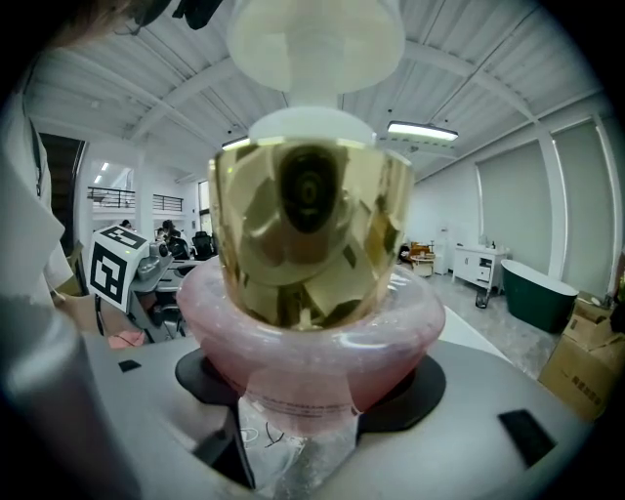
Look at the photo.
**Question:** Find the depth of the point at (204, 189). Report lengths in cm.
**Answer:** 675

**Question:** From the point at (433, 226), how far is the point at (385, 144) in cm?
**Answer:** 271

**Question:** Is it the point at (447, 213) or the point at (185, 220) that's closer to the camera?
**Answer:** point at (447, 213)

